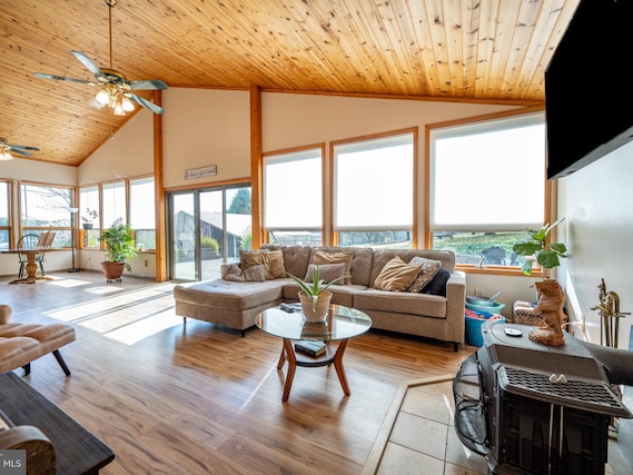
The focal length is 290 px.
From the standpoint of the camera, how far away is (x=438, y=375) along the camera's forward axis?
7.62ft

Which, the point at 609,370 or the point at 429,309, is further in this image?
the point at 429,309

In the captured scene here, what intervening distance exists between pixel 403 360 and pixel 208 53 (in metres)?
4.70

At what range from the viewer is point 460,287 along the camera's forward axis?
9.11 ft

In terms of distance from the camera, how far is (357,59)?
3355mm

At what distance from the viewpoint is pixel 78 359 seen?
247 cm

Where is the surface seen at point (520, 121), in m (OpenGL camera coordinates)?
(2.32, 1.33, -3.44)

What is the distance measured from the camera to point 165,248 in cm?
627

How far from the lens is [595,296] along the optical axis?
80.2 inches

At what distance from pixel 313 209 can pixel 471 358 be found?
3.37 meters

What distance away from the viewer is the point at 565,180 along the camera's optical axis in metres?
2.93

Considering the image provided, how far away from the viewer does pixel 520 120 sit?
11.3 ft

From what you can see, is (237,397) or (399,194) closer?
(237,397)

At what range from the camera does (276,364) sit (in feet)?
8.10

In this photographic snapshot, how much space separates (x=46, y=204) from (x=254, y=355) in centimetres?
830

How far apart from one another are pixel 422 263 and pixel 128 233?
6.18m

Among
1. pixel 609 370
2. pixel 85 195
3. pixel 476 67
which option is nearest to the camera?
pixel 609 370

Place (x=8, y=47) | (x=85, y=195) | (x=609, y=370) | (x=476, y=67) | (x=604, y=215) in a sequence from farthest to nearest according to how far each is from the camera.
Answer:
(x=85, y=195), (x=8, y=47), (x=476, y=67), (x=604, y=215), (x=609, y=370)

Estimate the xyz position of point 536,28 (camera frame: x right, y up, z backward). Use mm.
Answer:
(1653, 1578, -2269)

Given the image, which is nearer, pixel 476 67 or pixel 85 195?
pixel 476 67

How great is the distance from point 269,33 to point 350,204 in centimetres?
237

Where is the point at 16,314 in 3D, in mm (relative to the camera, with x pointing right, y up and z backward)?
(-4036, -1027, -3742)

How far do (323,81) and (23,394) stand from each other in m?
4.35
